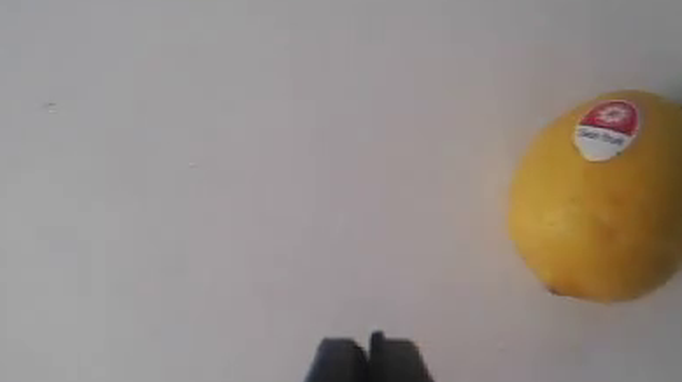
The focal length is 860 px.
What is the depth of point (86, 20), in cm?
29.2
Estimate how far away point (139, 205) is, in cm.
28.5
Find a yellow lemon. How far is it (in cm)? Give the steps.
Pixel: (612, 195)
Edge pixels: (557, 119), (673, 273)
Size in the image = √((673 − 557)² + (273 − 119)²) = 193 px
Actual size ≈ 5.4 cm
Depth = focal length × actual size ÷ size in the image = 860 × 5.4 ÷ 193 = 24.1 cm
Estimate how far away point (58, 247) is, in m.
0.283
